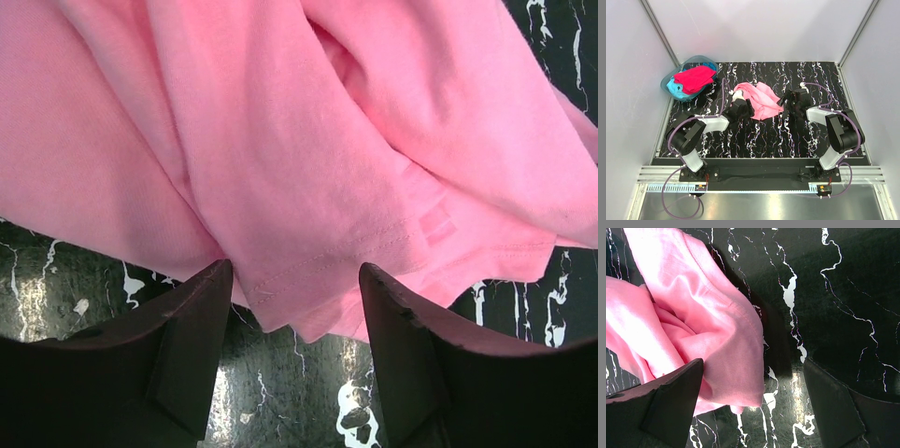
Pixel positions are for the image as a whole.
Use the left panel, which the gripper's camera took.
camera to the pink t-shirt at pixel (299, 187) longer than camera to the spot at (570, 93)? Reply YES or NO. NO
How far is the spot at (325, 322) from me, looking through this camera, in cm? 17.0 cm
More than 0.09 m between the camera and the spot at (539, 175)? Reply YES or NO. YES
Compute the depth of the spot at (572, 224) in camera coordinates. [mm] 183 mm
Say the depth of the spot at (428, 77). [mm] 141 mm
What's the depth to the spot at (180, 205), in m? 0.146 m
